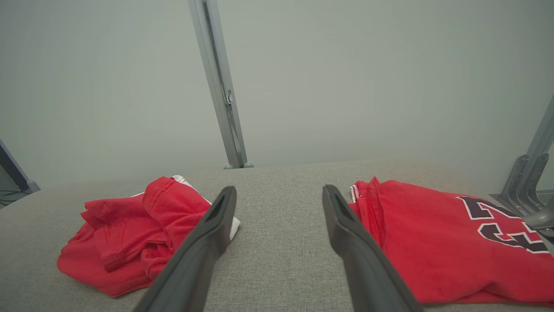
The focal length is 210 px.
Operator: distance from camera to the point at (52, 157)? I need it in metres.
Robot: about 0.85 meters
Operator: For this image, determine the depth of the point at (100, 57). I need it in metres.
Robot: about 0.66 meters
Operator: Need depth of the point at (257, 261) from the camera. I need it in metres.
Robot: about 0.26 meters
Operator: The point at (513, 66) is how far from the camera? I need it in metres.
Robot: about 0.56 meters
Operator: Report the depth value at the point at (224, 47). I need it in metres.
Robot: about 0.63 meters
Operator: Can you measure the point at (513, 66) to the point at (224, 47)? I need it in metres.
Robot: about 0.83 meters
